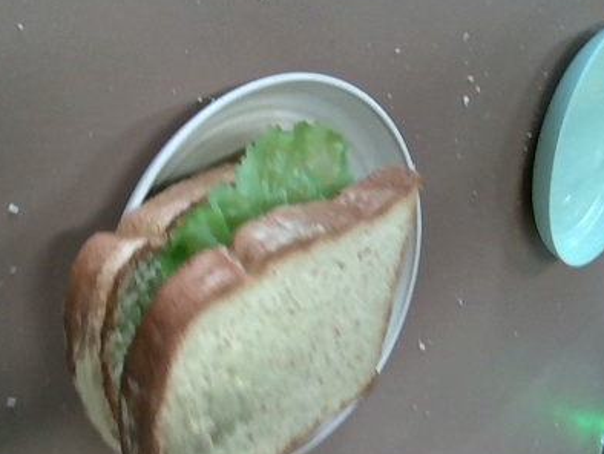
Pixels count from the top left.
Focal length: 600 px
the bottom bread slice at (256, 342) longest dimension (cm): 13.8
